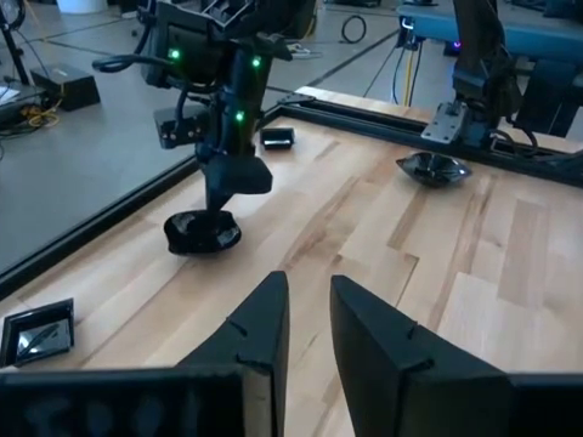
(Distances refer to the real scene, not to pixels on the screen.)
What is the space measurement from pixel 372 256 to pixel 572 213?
0.303 m

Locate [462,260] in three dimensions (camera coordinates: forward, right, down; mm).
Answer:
(468, 200, 49)

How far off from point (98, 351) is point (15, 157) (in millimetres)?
2664

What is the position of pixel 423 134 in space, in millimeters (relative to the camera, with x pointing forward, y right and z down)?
(689, 227, -146)

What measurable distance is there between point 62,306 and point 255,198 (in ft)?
0.920

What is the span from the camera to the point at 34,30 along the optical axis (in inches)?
175.03

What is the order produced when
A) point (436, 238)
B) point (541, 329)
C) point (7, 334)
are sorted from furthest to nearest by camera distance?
point (436, 238) > point (541, 329) > point (7, 334)

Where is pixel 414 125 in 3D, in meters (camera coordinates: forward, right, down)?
(0.741, 0.229, -0.173)

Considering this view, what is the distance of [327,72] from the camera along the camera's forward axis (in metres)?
3.692

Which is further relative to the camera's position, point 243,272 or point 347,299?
point 243,272

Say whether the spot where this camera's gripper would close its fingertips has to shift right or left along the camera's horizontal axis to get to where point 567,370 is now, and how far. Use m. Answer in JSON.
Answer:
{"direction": "right", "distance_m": 0.240}

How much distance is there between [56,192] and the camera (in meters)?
2.129

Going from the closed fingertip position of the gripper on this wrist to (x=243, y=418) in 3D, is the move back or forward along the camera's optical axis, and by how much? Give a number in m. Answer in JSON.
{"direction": "back", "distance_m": 0.072}

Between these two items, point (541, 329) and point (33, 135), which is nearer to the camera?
point (541, 329)

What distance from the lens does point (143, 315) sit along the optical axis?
39.2cm

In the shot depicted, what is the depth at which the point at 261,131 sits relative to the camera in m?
0.696

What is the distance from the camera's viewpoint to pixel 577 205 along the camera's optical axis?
560 millimetres

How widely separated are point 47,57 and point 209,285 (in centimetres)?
442.4

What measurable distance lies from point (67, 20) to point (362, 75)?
402.4 cm

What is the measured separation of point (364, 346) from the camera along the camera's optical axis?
7.7cm

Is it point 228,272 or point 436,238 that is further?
point 436,238

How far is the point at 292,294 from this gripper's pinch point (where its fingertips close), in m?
0.317

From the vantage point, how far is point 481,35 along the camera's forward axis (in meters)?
0.547

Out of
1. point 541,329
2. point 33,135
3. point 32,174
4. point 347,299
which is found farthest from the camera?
point 33,135

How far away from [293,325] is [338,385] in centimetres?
7.3

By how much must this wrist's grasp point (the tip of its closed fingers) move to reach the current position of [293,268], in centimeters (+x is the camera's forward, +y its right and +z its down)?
(34.1, -0.5, 3.8)

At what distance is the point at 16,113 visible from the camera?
109.13 inches
